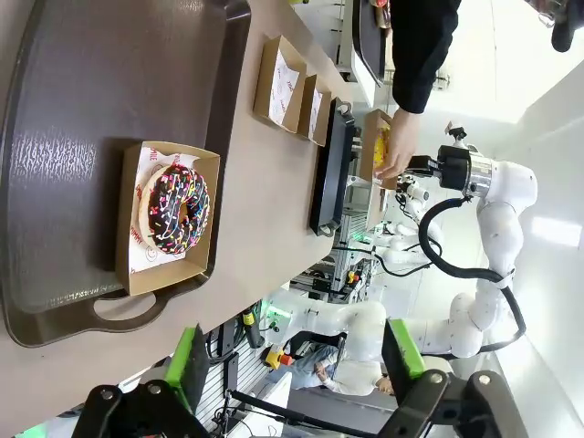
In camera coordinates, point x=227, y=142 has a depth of 40.4 centimeters.
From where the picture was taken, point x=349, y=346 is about 99.5 centimeters away.
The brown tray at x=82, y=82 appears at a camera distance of 21.9 centimeters.
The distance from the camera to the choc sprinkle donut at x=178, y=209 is 31.4 centimeters.
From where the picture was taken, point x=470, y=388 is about 8.1 centimeters away.
